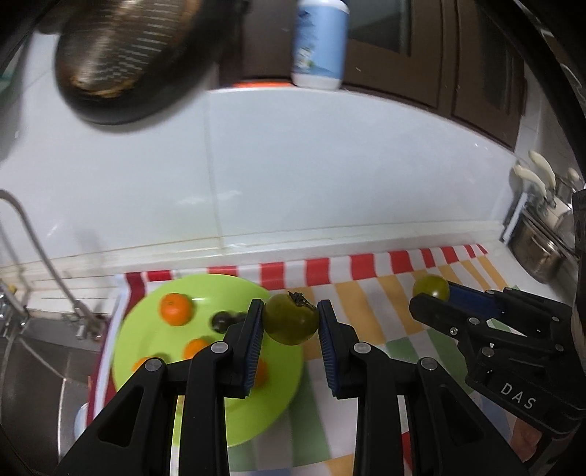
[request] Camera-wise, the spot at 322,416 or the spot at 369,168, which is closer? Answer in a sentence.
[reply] Between the spot at 322,416 and the spot at 369,168, the one more in the foreground is the spot at 322,416.
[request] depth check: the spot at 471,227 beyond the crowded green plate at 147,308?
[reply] Yes
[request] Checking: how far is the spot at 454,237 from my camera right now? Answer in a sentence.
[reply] The z-distance from the camera to the spot at 454,237 is 37.0 cm.
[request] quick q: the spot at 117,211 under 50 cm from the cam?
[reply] Yes
